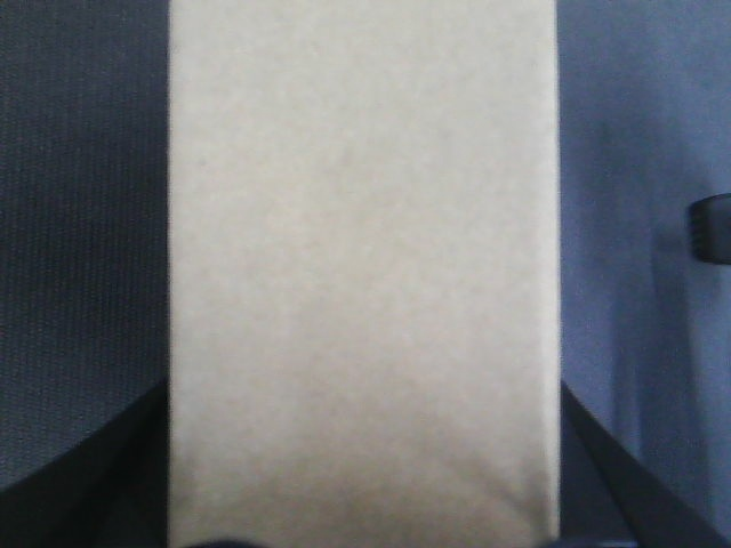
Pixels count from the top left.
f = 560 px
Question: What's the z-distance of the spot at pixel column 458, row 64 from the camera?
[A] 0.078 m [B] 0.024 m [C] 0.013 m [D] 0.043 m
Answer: [A]

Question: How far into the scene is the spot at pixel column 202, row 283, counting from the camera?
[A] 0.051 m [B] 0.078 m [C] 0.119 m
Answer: [B]

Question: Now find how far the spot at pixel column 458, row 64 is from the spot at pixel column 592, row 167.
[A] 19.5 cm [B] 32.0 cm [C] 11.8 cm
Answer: [B]

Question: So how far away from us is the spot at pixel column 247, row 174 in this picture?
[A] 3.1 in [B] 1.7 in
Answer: [A]

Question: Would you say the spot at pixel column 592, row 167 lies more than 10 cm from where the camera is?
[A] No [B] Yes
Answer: [B]

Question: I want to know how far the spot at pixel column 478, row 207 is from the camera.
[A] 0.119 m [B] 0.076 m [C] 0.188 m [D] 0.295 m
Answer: [B]

